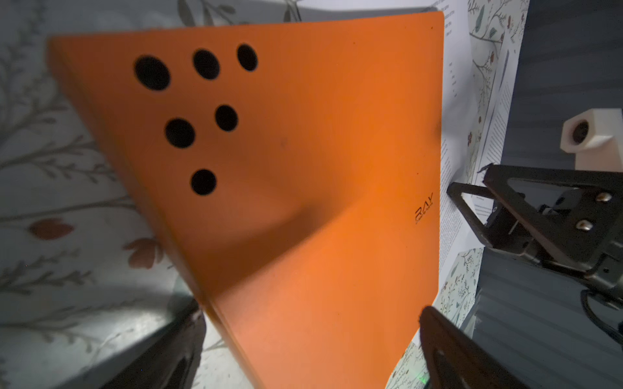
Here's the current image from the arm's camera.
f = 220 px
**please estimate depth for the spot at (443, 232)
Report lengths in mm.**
That's 292 mm.

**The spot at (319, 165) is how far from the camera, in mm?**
That's 105 mm.

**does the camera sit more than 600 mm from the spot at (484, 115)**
no

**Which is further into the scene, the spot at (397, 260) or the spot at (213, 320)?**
The spot at (397, 260) sits farther back.

